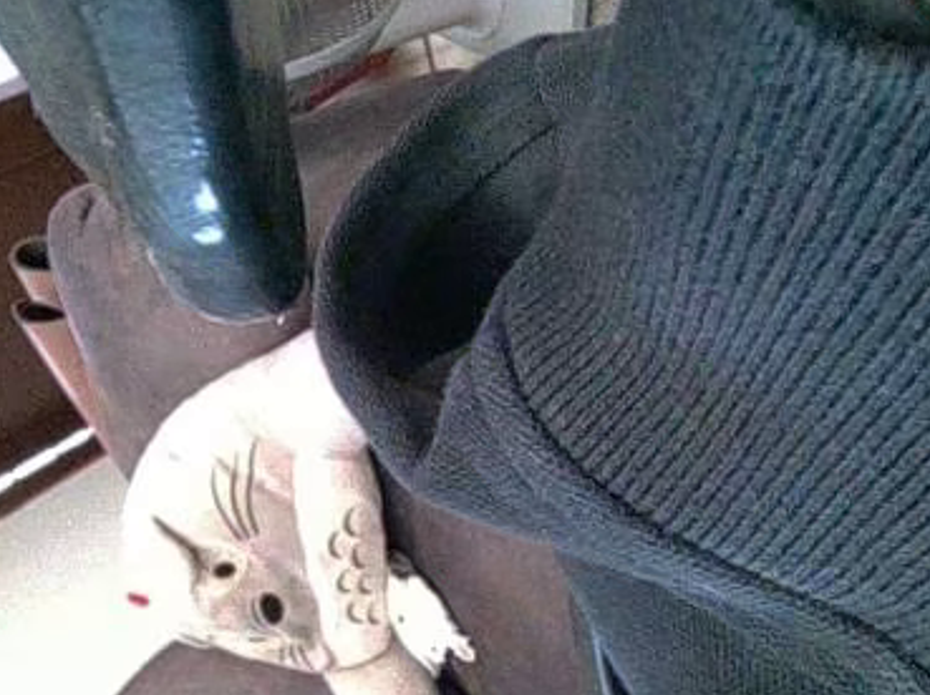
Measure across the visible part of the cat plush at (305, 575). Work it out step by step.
Actual span ≈ 19.2 cm
Opposite edges: (179, 641), (385, 535)
Span in the image = √((385 - 179)² + (641 - 535)²) = 232 px
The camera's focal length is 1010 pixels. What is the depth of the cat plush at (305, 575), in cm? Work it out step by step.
Depth = focal length · actual span / span in the image = 1010 · 19.2 / 232 = 83.6 cm
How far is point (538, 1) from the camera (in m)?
0.91
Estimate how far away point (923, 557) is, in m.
0.06
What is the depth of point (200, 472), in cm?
75.8
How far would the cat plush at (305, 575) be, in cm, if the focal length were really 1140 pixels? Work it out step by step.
Depth = focal length · actual span / span in the image = 1140 · 19.2 / 232 = 94.3 cm
